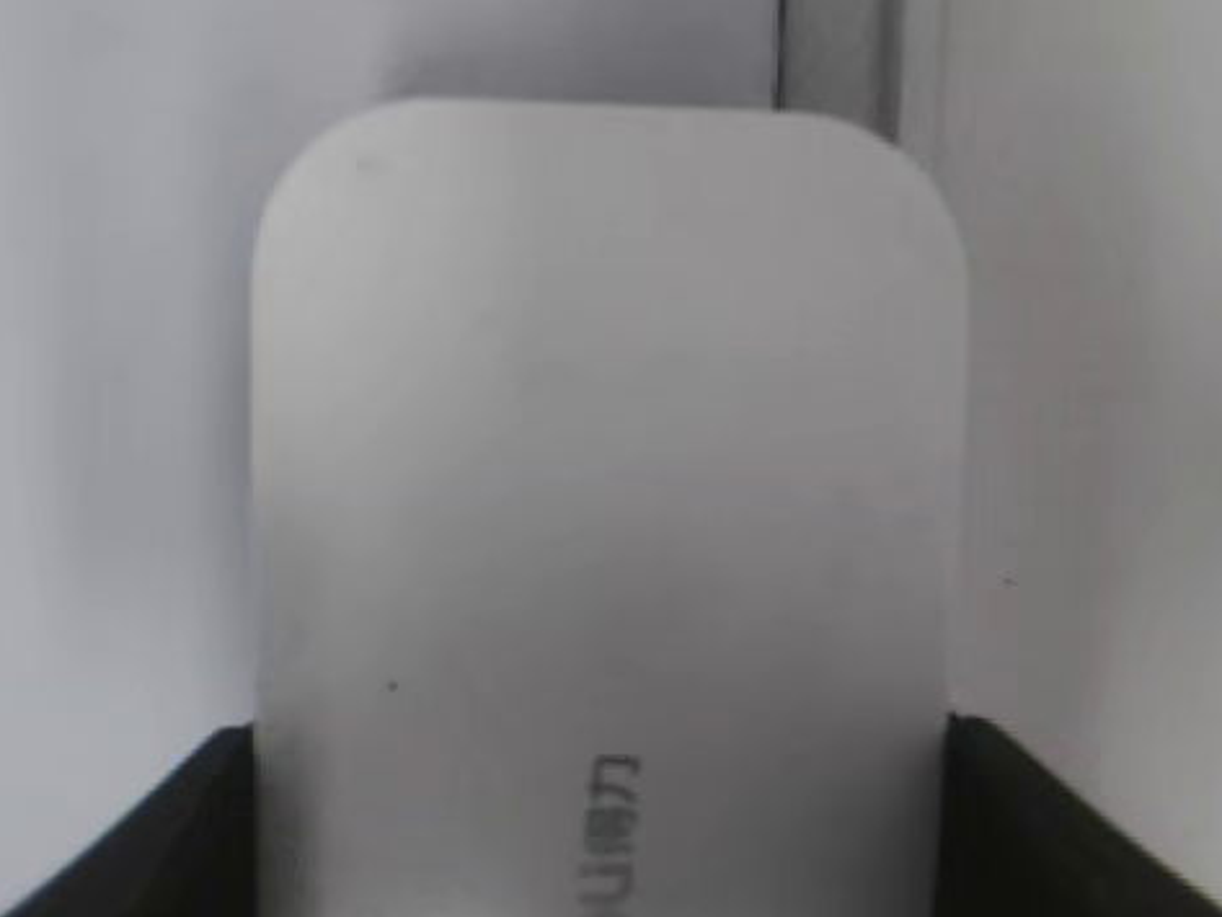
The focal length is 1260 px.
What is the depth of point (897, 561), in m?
0.107
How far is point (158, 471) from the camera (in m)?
0.163
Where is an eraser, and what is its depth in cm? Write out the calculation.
Position in the image: (605, 486)
Edges: (260, 653), (945, 661)
Span in pixels = sqrt((945 - 260)^2 + (661 - 653)^2) = 685 px
True span ≈ 5.7 cm
Distance = focal length * true span / span in pixels = 1260 * 5.7 / 685 = 10.5 cm
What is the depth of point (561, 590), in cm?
10.5
